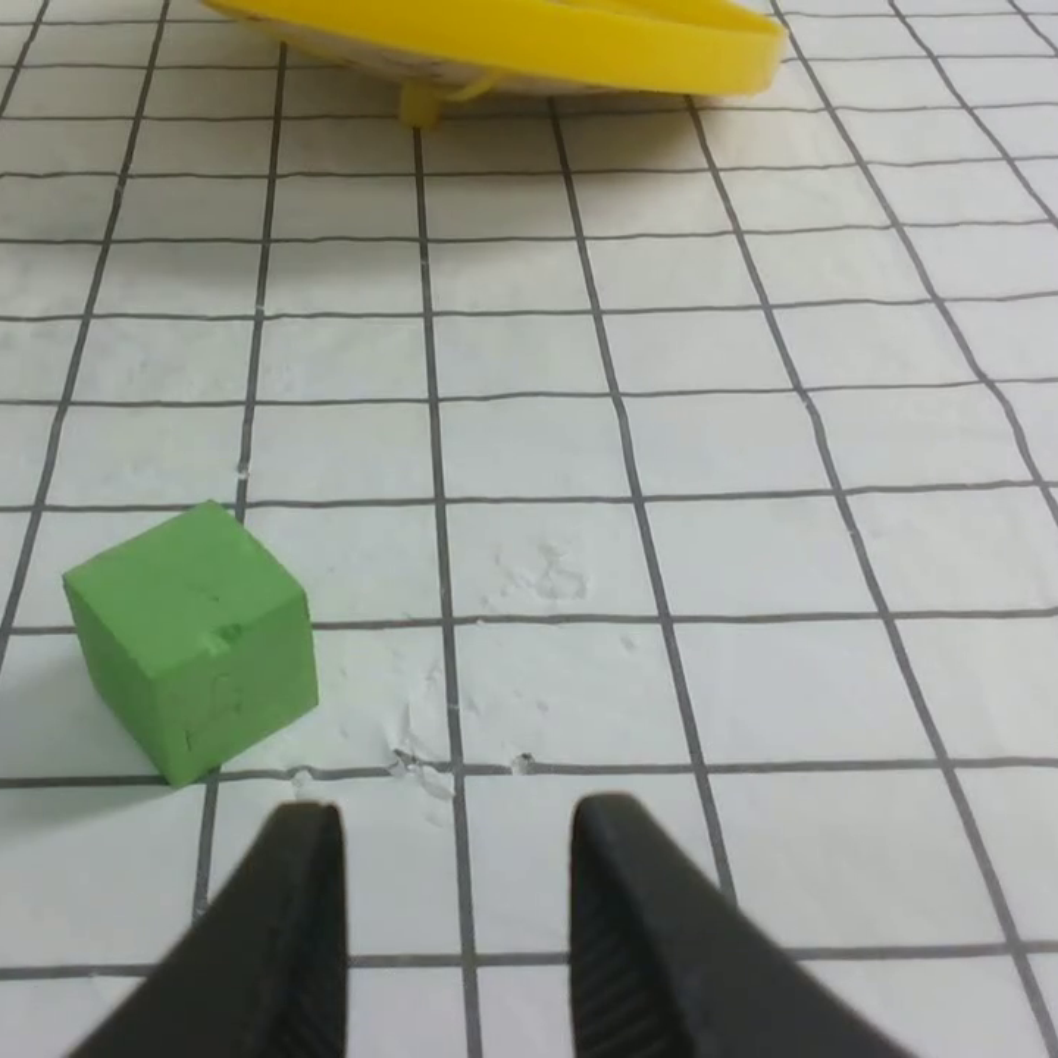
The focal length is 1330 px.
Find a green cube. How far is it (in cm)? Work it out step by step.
Location: (191, 619)
Endpoints: (138, 536), (259, 739)
Span in the image = √((259 - 138)² + (739 - 536)²) = 236 px
True span ≈ 4.6 cm
Depth = focal length · true span / span in the image = 1330 · 4.6 / 236 = 25.9 cm
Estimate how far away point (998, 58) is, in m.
0.489
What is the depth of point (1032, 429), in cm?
33.6
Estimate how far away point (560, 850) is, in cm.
24.9
